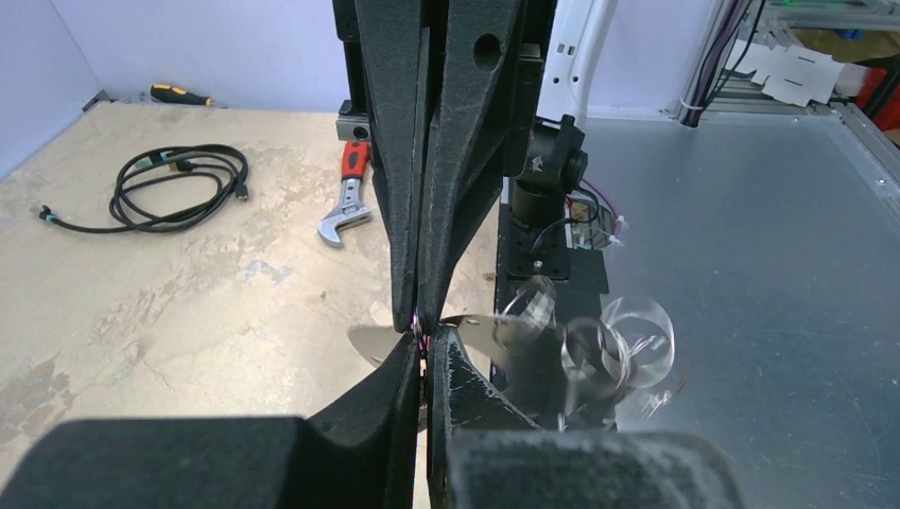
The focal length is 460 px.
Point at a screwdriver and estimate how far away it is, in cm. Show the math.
Pixel: (163, 92)
Endpoints: (150, 88), (207, 105)
Size in pixels = sqrt((207 - 150)^2 + (105 - 88)^2) = 59 px
Actual size: about 10.3 cm
Distance from the camera = focal length * actual size / size in pixels = 460 * 10.3 / 59 = 80.3 cm
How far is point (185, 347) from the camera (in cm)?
45.9
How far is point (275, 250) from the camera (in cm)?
54.9
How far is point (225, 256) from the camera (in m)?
0.544
